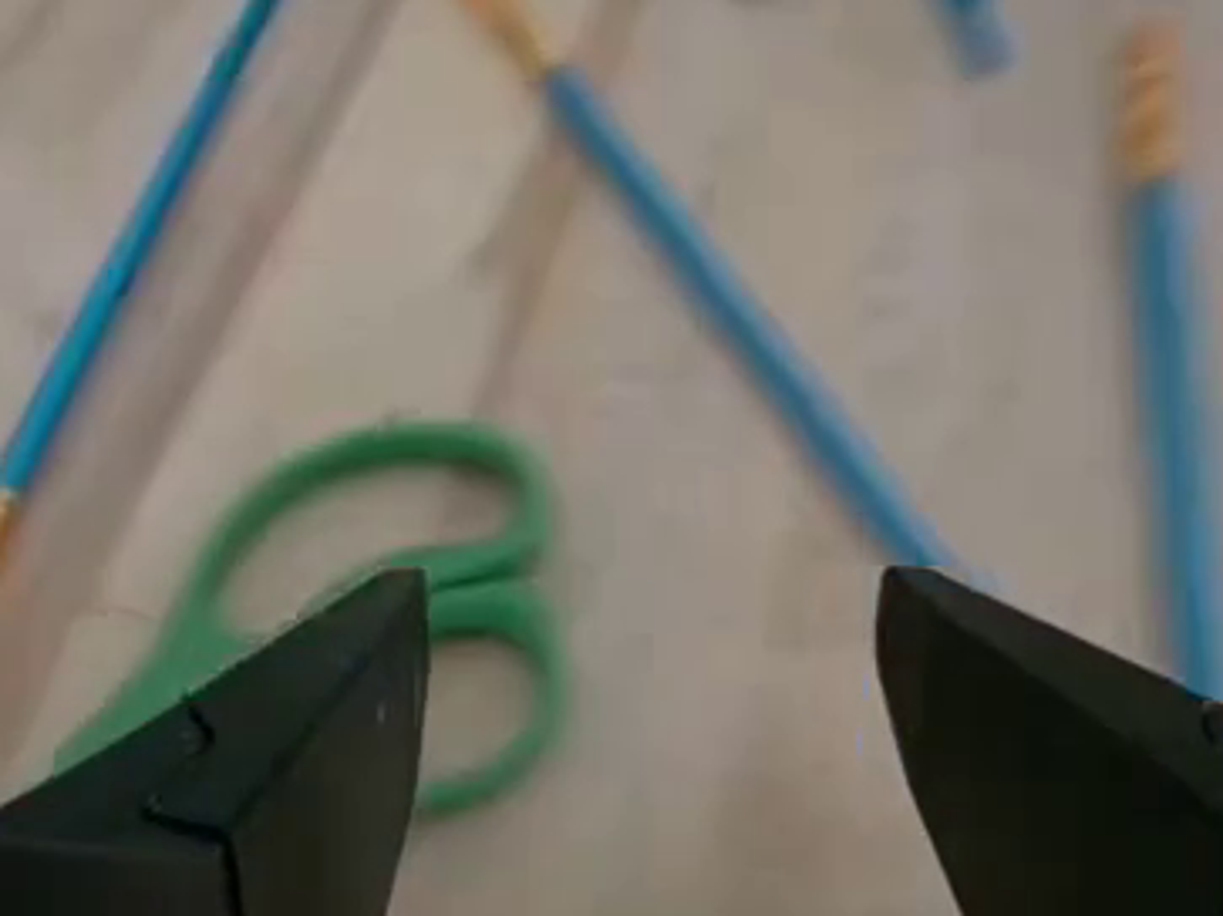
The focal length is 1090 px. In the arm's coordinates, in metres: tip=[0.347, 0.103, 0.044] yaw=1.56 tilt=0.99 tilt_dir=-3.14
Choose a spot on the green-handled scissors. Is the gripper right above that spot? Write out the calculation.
Green-handled scissors: at (483, 614)
Going straight down, the gripper lands at: (631, 754)
Offset right in the picture ≈ -0.020 m
Offset up in the picture ≈ 0.018 m
Picture right, in the arm's axes = (cos(yaw), sin(yaw)) = (cos(1.56), sin(1.56)) = (0.011, 1.000)
Picture up, in the arm's axes = (-sin(yaw), cos(yaw)) = (-1.000, 0.011)
Move = offset right × picture right + offset up × picture up = -0.020 × (0.011, 1.000) + 0.018 × (-1.000, 0.011) = (-0.018, -0.020) m
Goal = tip + move = (0.347, 0.103) + (-0.018, -0.020) = (0.329, 0.083) m
Length of the move = √((-0.018)² + (-0.020)²) = 0.027 m
Lined up (within 0.02 m)? 0.027 ≥ 0.02, so no
